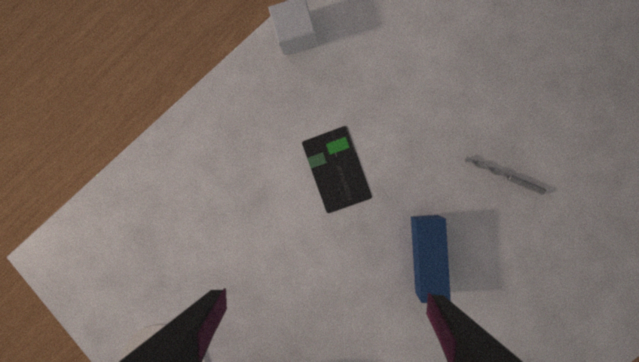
Prompt: Less than 10 cm between the lens and the block at column 430, row 256? True or false?
Response: False

Prompt: If I'm looking through this camera, how far away is the point at column 299, row 217 in cm?
Response: The point at column 299, row 217 sits about 39.5 cm away.

Prompt: The cube at column 293, row 26 and the card at column 337, row 170: distance in cm?
Response: It's about 15.5 cm.

